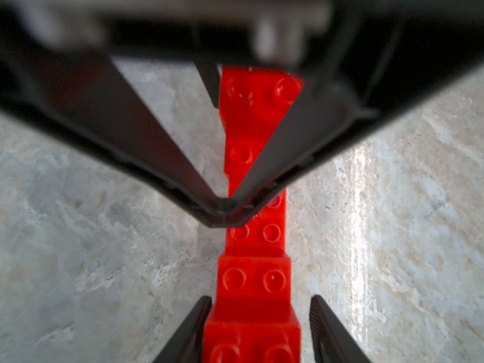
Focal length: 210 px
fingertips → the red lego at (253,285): 0.9 in
